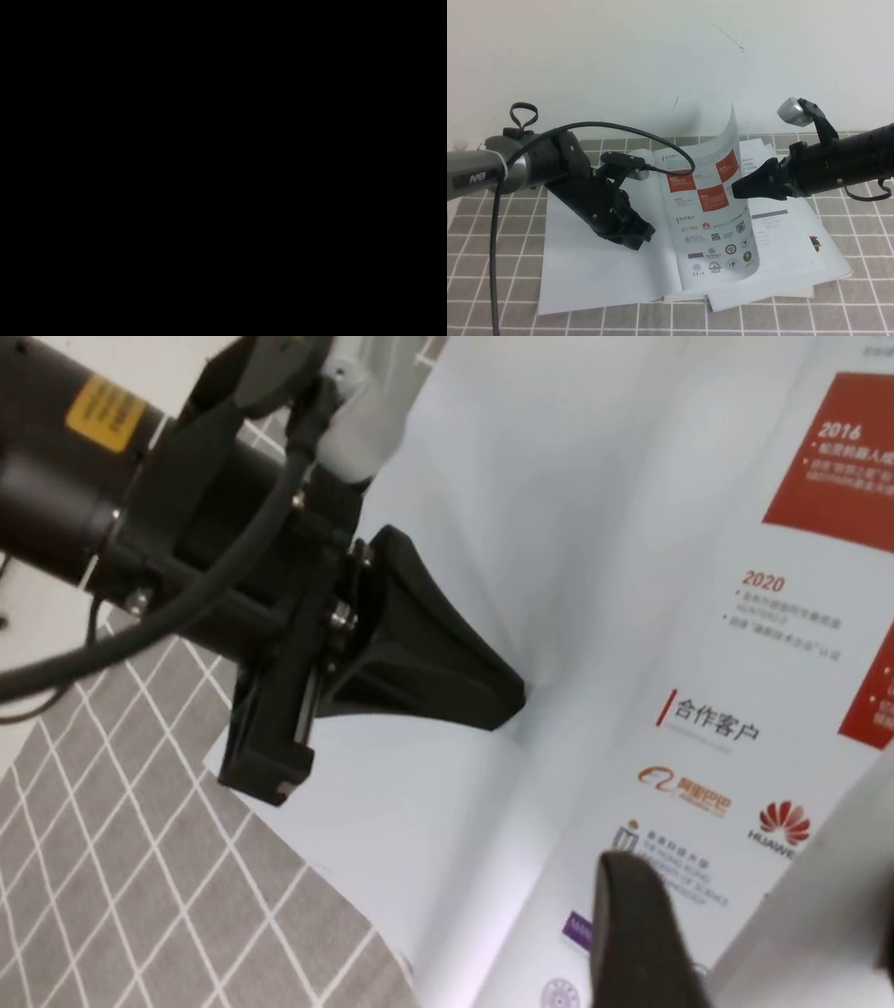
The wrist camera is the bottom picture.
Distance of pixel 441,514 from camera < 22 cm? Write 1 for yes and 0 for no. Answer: 0
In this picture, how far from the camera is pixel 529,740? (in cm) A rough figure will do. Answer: 28 cm
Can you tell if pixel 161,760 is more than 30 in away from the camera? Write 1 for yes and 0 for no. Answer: 0
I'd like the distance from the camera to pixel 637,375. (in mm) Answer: 310 mm
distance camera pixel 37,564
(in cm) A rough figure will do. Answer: 22 cm
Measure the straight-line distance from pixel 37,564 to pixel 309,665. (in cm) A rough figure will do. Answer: 7 cm
